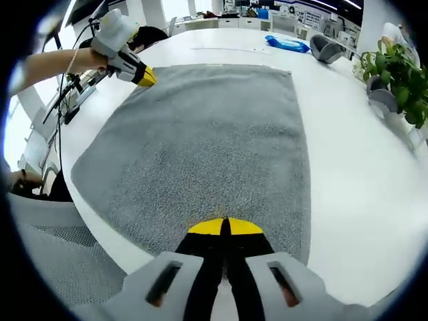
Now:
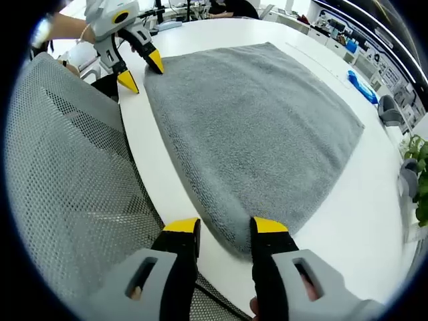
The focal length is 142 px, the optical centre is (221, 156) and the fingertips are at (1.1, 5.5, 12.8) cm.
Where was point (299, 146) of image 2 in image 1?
[248, 152]
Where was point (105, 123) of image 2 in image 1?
[72, 226]
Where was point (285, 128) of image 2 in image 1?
[222, 148]
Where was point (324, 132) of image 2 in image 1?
[259, 114]
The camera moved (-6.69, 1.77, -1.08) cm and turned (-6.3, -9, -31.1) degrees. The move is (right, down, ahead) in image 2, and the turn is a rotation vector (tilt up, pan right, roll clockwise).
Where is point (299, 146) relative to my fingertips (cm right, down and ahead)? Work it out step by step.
In image 1: (248, 152)
Lens distortion: too large to triangulate
Estimated depth ≈ 16.3 cm
Right of the camera ≈ 10.2 cm
Down from the camera ≈ -1.4 cm
From the fingertips = (right, down, depth) − fingertips = (10.2, -1.4, 16.3) − (1.1, 5.5, 12.8) = (9.1, -6.9, 3.5) cm
Between the fingers? no
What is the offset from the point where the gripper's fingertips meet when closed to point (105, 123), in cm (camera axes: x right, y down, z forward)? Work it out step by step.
In image 1: (72, 226)
Lens distortion: too large to triangulate
Estimated depth ≈ 14.5 cm
Right of the camera ≈ -16.2 cm
Down from the camera ≈ -4.7 cm
From the fingertips = (right, down, depth) − fingertips = (-16.2, -4.7, 14.5) − (1.1, 5.5, 12.8) = (-17.3, -10.2, 1.7) cm
Between the fingers? no
